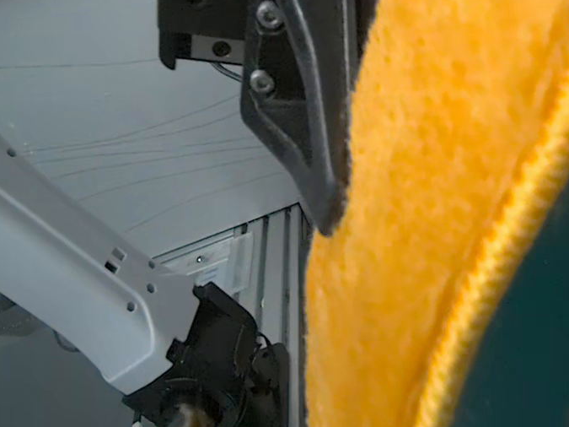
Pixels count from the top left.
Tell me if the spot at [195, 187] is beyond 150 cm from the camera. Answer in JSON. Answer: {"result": false}
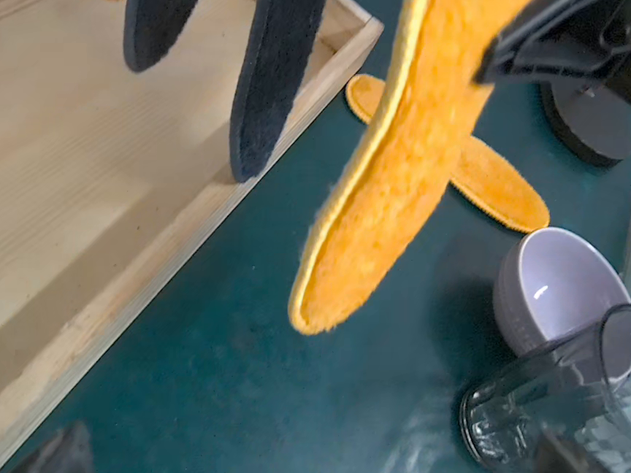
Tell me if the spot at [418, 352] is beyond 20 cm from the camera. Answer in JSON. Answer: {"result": true}
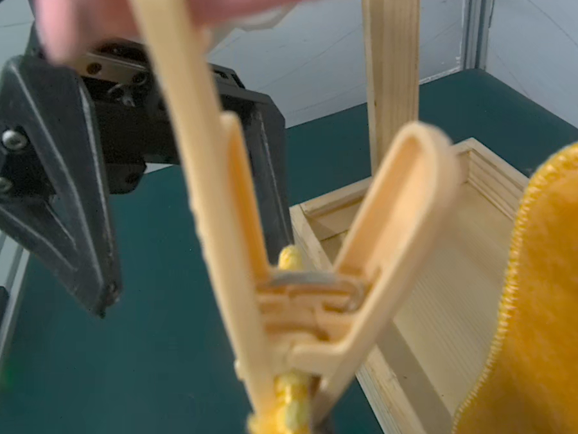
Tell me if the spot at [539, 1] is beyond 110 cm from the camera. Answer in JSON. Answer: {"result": false}
